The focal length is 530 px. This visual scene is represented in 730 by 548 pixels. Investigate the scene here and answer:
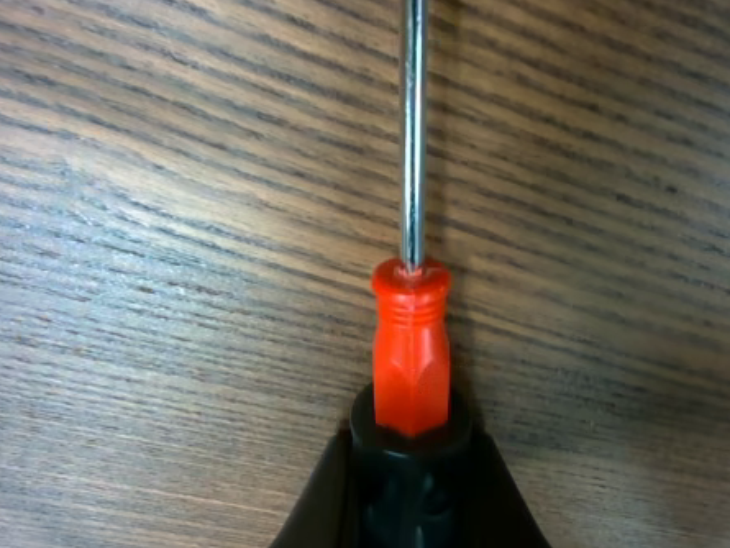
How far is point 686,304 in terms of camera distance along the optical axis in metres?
0.077

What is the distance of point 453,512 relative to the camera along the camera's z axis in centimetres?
6.5

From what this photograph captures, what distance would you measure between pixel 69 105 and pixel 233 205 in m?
0.023

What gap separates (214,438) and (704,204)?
0.088 meters

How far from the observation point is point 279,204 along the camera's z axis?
0.074m

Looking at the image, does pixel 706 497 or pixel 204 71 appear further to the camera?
pixel 706 497

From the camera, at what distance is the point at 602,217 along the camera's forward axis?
7.1cm

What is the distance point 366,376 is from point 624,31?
6.2 cm

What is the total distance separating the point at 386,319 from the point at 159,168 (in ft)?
0.118

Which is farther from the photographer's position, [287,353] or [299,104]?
[287,353]

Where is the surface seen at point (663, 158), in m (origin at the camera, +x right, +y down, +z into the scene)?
(0.039, -0.015, 0.066)

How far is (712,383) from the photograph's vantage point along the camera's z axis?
0.084m

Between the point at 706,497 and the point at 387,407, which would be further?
the point at 706,497

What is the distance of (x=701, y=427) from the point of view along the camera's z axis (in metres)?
0.089

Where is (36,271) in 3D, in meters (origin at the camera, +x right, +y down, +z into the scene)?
(-0.048, 0.000, 0.083)

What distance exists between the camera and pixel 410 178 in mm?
67

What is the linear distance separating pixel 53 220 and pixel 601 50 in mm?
75

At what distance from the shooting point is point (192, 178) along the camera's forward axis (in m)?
0.073

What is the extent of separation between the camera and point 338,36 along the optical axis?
0.205 feet

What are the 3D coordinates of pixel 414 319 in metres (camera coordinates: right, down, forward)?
(0.007, 0.006, 0.070)

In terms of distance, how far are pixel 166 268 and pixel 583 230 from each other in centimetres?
6.0
